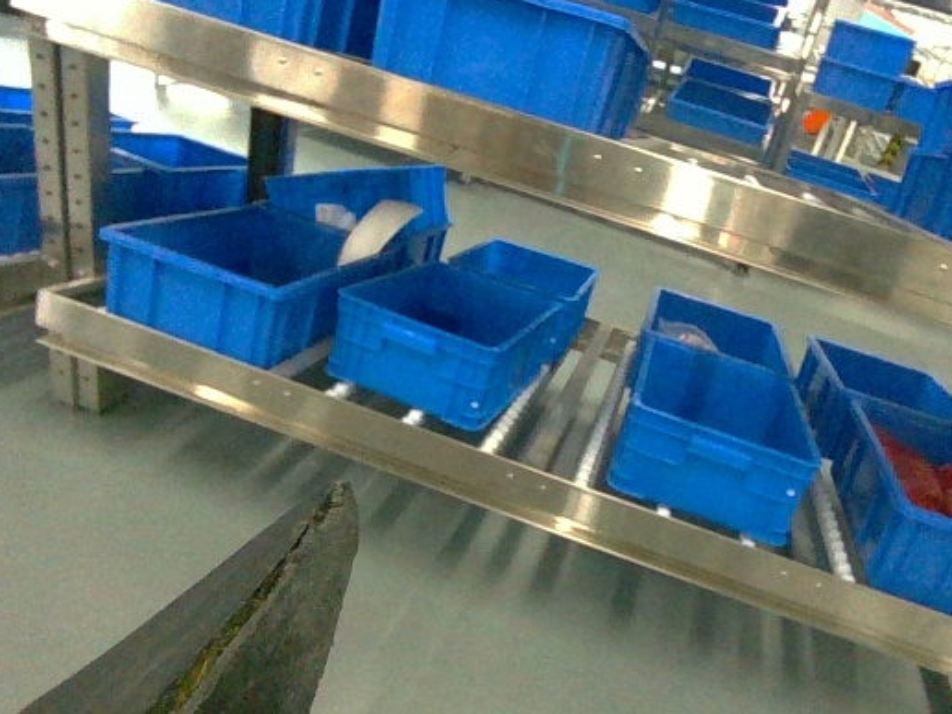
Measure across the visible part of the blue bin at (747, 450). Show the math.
True span ≈ 32.2 cm
Edge pixels: (627, 410), (814, 472)
Span in pixels = sqrt((814 - 627)^2 + (472 - 410)^2) = 197 px
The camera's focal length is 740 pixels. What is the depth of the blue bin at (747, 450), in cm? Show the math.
Distance = focal length * true span / span in pixels = 740 * 32.2 / 197 = 121.0 cm
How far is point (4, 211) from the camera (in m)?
1.42
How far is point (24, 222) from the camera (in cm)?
145.5
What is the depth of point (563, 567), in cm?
158.5
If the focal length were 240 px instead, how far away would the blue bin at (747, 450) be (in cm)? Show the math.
Distance = focal length * true span / span in pixels = 240 * 32.2 / 197 = 39.2 cm
